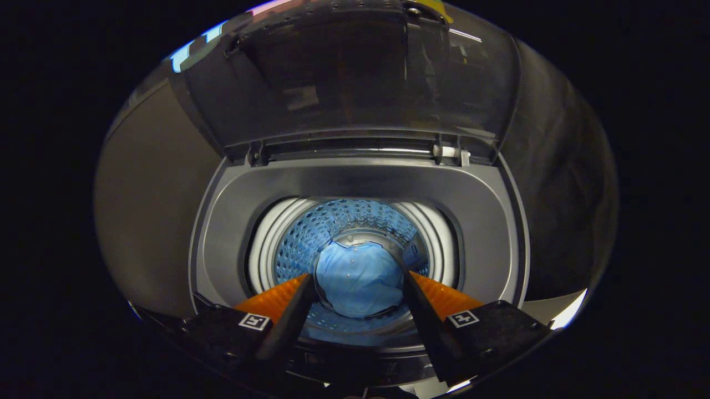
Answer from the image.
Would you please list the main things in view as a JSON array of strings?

["washing machine", "raised lid", "perforated drum", "blue cloth", "gripper fingers", "square black-and-white markers"]

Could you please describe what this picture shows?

A gripper with two black and orange fingers reaches into an open top-loading washing machine, with something blue and fabric-like between its fingers.

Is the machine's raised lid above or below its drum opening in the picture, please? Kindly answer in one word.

Above

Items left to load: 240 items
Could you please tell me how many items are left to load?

240 items

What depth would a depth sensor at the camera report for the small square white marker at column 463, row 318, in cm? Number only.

6

